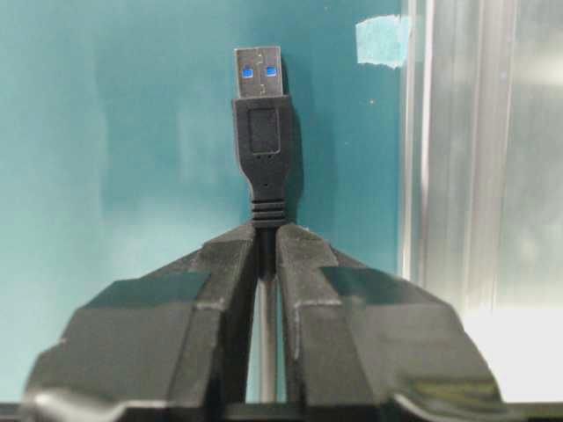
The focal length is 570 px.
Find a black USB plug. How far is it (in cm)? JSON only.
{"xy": [260, 107], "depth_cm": 15.2}
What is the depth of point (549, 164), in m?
0.136
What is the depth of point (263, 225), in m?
0.157
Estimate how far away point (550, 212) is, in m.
0.140
